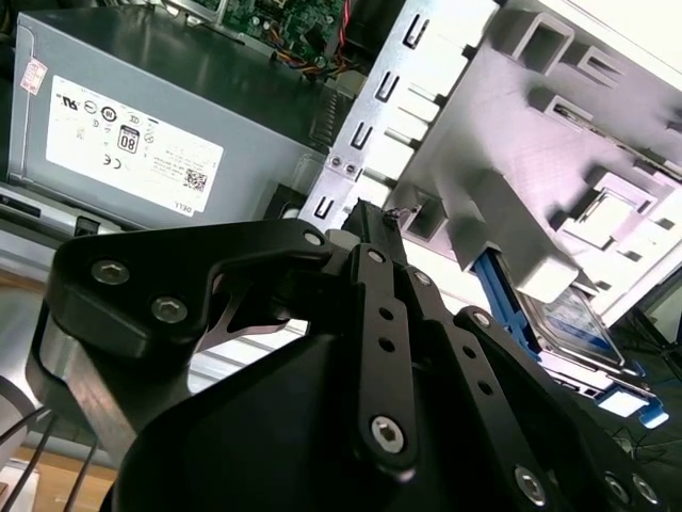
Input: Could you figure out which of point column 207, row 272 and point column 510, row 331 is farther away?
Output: Point column 510, row 331
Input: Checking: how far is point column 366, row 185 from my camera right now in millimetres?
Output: 373 mm
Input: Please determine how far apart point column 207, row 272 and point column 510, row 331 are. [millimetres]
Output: 255 mm
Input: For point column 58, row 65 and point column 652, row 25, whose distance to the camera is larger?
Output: Point column 652, row 25
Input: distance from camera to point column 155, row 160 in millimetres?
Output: 200 mm
